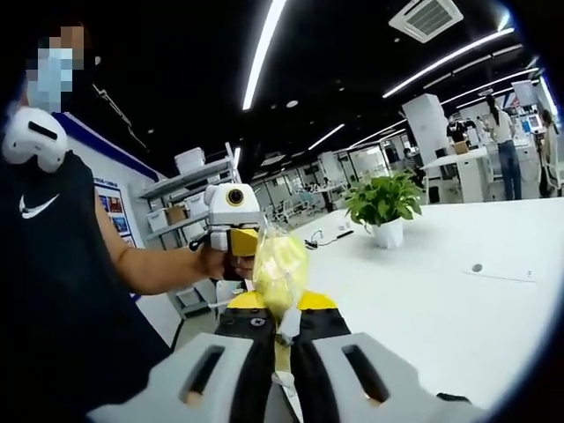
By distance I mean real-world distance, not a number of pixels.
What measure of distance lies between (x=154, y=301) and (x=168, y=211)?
46.32 inches

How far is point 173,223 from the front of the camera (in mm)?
2096

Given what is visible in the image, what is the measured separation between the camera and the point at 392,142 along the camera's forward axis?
4966 mm

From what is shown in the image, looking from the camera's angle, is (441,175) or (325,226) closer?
(325,226)

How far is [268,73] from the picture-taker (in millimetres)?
2158

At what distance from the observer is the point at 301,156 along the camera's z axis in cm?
585.6

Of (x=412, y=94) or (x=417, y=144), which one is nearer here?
(x=412, y=94)

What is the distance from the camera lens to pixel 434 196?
9.096ft

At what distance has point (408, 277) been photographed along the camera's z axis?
1.600 feet

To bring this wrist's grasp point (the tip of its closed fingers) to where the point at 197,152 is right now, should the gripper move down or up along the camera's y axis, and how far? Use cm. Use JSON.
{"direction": "up", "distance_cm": 82.5}

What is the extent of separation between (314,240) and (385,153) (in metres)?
5.14

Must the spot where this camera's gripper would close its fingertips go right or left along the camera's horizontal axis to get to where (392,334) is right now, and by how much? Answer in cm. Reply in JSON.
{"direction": "right", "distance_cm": 24.8}

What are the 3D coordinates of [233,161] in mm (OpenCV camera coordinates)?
(-629, -601, 2260)

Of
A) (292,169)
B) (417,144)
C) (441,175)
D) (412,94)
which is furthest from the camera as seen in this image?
(292,169)

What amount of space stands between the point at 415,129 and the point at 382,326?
5.44 meters

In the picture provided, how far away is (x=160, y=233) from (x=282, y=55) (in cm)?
281.3

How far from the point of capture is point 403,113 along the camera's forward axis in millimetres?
4099

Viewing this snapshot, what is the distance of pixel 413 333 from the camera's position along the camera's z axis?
0.898 feet

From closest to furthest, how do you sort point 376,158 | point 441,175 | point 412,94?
point 441,175 < point 412,94 < point 376,158

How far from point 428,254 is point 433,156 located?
4.81 metres

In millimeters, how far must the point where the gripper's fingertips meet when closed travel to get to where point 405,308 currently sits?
453

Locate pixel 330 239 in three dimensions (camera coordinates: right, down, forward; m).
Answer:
(0.306, 0.200, 1.183)

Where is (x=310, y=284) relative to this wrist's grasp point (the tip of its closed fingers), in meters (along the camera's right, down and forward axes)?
(0.104, 0.264, 0.608)

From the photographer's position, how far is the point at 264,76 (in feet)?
7.22

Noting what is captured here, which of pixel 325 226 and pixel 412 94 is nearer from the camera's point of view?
pixel 325 226

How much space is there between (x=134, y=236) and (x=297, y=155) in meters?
5.13

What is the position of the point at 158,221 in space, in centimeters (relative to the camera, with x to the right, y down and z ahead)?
(-161.4, 16.6, 200.4)
